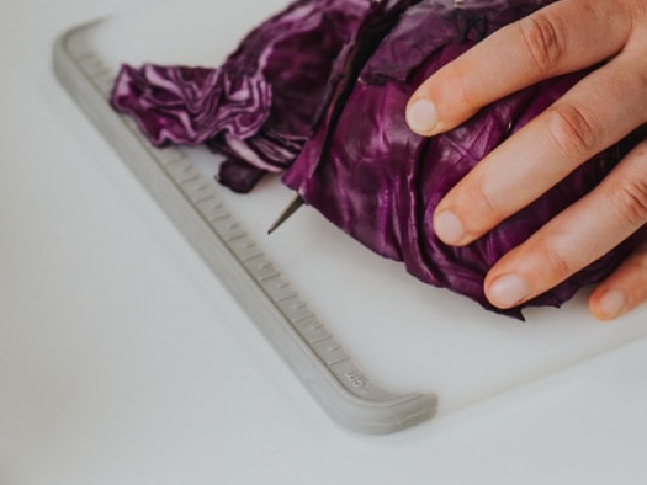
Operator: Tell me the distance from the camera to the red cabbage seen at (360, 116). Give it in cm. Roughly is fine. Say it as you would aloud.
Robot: Sixty-seven centimetres.
